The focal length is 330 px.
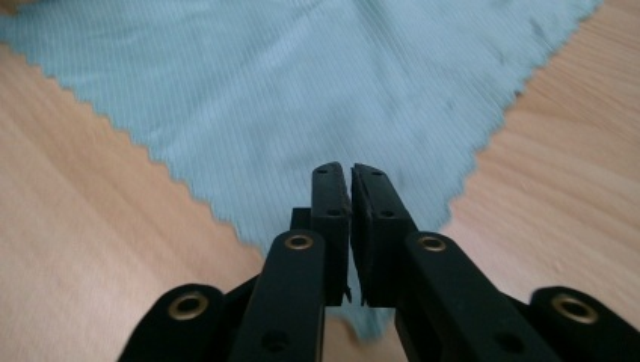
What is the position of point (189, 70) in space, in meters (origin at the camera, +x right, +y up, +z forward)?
(-0.066, 0.056, 0.165)

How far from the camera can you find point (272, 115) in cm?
15.2

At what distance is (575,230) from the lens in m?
0.130

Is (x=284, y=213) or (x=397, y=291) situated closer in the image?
(x=397, y=291)

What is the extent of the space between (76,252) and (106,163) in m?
0.039

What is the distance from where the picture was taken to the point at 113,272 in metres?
0.119

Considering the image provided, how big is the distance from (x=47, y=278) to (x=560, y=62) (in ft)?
0.834

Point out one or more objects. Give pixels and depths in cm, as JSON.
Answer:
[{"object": "cloth", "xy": [302, 83], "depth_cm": 16.1}]

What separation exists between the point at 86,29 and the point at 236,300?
0.627 ft

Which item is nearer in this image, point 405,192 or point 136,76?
point 405,192

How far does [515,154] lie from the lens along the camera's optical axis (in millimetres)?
146

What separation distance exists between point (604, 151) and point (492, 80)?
0.059 m

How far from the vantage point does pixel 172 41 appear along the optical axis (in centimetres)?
17.5

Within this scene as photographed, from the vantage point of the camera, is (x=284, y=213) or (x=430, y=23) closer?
(x=284, y=213)

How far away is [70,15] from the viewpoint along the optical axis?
0.182 meters

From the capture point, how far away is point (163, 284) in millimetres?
118

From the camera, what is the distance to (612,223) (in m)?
0.132

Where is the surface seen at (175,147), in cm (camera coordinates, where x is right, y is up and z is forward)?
(-6.3, 1.5, 14.4)
